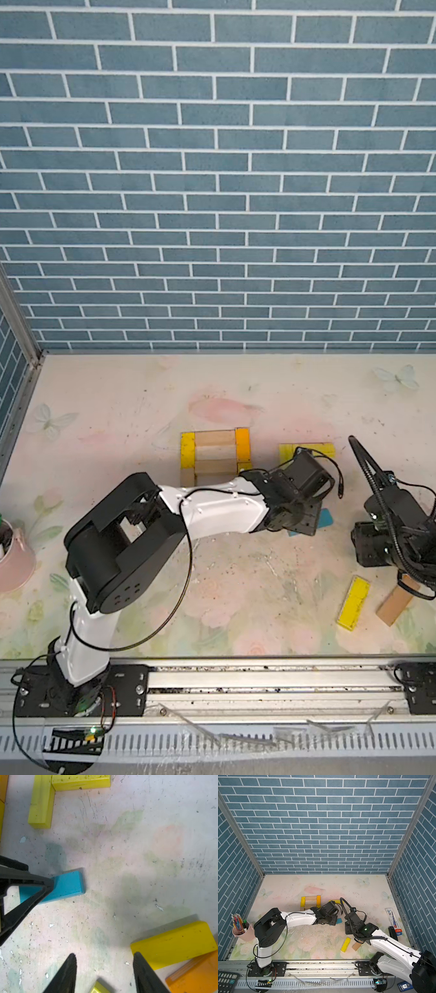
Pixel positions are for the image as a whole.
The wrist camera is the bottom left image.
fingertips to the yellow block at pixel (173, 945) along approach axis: 3.8 cm
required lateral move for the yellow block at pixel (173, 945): right
